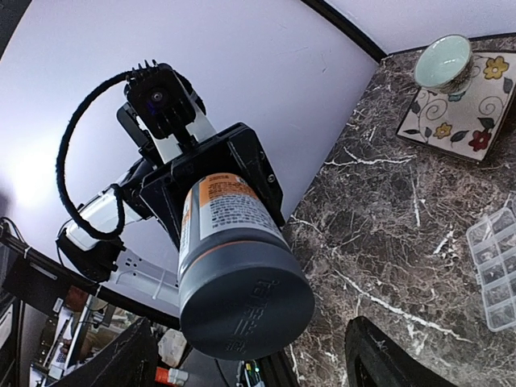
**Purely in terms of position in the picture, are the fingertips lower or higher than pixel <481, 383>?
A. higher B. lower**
A

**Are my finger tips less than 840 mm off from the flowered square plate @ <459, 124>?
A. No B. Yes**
B

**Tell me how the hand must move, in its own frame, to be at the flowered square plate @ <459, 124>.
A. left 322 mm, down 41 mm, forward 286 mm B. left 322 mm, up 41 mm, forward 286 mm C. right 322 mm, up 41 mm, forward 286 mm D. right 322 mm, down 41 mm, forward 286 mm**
C

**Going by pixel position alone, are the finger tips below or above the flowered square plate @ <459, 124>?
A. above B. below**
B

